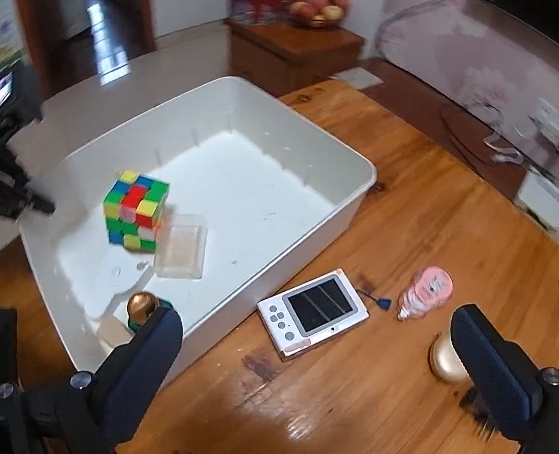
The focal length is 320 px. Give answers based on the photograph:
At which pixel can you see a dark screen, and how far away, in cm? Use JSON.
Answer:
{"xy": [313, 311], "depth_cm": 28.8}

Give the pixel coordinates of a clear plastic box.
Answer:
(180, 246)

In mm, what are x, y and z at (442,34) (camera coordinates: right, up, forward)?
(630, 775, 1004)

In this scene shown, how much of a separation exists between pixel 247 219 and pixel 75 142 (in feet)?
4.983

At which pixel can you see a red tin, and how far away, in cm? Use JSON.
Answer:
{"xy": [256, 0], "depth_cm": 106.0}

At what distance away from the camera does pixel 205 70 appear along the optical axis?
1.815 metres

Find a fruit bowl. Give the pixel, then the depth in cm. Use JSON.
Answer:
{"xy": [319, 8], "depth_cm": 109.4}

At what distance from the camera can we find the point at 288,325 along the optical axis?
281mm

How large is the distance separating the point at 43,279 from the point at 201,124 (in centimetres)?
28.5

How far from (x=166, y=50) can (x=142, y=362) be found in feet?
8.026

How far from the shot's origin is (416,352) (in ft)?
0.950

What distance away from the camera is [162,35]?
6.639 feet

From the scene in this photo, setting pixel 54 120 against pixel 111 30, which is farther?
pixel 111 30

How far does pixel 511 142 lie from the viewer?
39.48 inches

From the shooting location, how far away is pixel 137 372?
0.078m

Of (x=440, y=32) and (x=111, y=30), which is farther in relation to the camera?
(x=111, y=30)

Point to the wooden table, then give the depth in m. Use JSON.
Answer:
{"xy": [366, 411], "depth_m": 0.256}

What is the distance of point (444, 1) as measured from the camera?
902mm

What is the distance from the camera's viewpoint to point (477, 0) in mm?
795

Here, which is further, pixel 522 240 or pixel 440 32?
pixel 440 32

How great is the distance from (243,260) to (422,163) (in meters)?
0.309

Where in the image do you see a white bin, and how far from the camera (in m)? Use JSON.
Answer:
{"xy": [345, 155], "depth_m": 0.329}

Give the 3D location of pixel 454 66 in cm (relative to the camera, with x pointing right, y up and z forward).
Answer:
(68.8, 65.0, 104.4)
